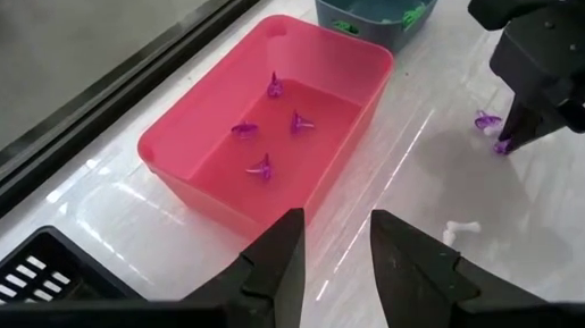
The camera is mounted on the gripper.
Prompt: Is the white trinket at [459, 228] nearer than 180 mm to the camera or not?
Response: no

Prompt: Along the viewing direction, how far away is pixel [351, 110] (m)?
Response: about 0.349 m

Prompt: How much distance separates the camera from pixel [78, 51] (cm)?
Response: about 177.6 cm

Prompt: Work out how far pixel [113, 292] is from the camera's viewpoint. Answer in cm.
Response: about 22.7 cm

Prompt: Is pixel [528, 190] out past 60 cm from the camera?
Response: no

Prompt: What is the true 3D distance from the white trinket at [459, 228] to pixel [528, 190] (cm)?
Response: about 7.4 cm

